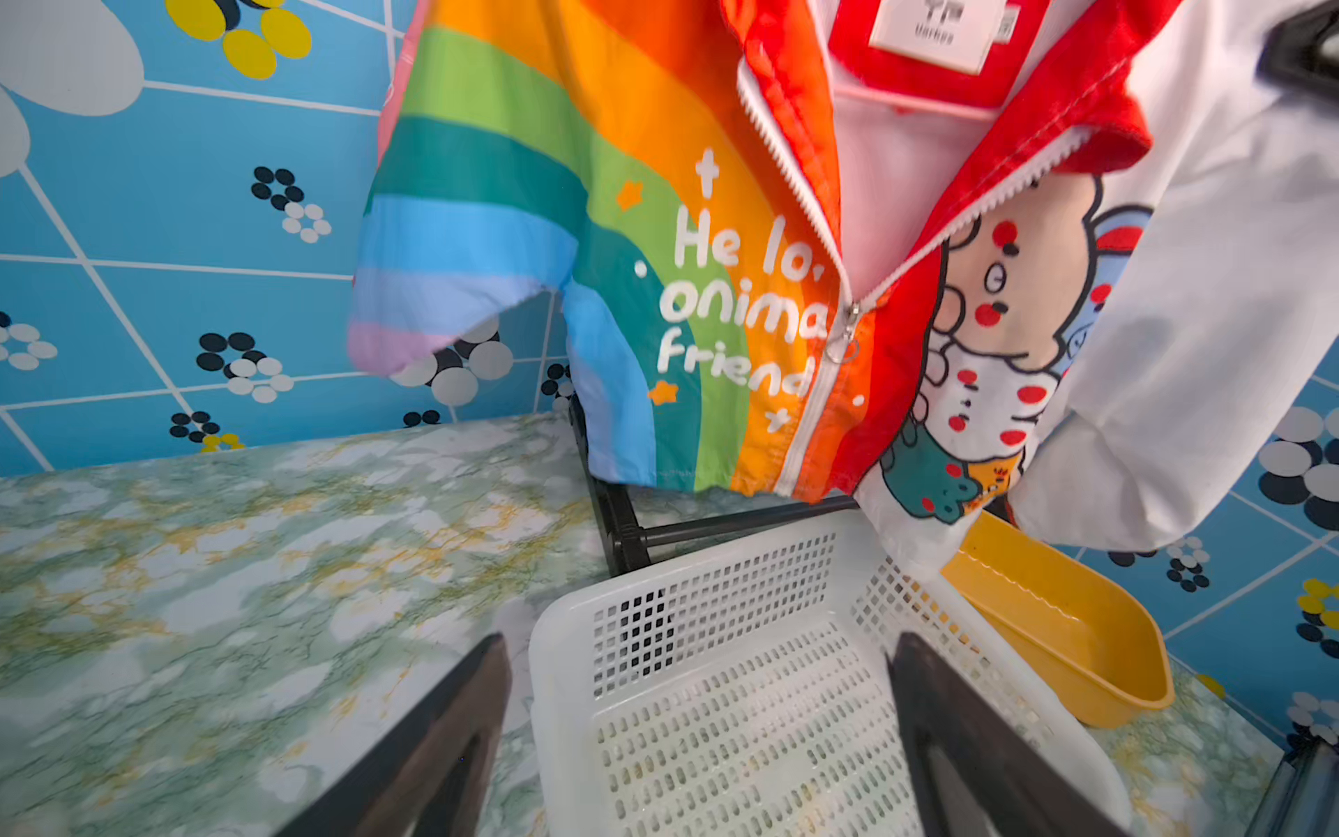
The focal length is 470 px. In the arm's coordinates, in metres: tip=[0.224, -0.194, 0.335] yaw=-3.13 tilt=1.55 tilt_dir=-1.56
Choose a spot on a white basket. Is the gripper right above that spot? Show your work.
White basket: at (713, 719)
Going straight down, the gripper lands: below the picture
Gap right in the picture ≈ 0.086 m
Gap up in the picture ≈ 0.166 m
Picture right, in the arm's axes = (cos(yaw), sin(yaw)) = (cos(-3.13), sin(-3.13)) = (-1.000, -0.012)
Picture up, in the arm's axes = (-sin(yaw), cos(yaw)) = (0.012, -1.000)
Move = gap right × picture right + gap up × picture up = 0.086 × (-1.000, -0.012) + 0.166 × (0.012, -1.000) = (-0.084, -0.167) m
Goal = tip + move = (0.224, -0.194) + (-0.084, -0.167) = (0.140, -0.361) m
Length of the move = √((-0.084)² + (-0.167)²) = 0.187 m
Lined up (within 0.02 m)? 0.187 ≥ 0.02, so no
